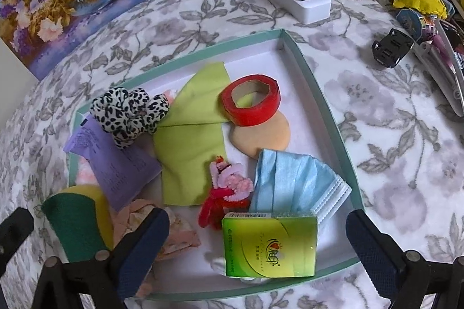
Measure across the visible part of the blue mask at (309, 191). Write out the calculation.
Actual size ≈ 7.2 cm
Edges: (255, 177), (344, 201)
Apparent size = √((344 − 255)² + (201 − 177)²) = 92 px
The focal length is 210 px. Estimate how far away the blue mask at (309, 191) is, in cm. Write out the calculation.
Depth = focal length × actual size / apparent size = 210 × 7.2 / 92 = 16.4 cm
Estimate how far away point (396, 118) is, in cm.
18.5
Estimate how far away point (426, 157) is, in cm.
16.8
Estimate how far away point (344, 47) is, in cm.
22.1
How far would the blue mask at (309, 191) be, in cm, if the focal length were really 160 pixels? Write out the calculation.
Depth = focal length × actual size / apparent size = 160 × 7.2 / 92 = 12.5 cm
